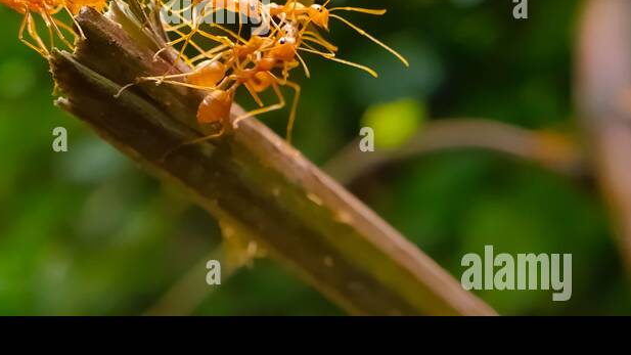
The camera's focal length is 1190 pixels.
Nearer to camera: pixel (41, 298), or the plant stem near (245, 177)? plant stem near (245, 177)
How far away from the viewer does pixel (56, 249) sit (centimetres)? 21.0
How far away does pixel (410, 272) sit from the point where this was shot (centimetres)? 8.0
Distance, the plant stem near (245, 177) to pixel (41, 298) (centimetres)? 13.1
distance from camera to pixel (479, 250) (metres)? 0.176
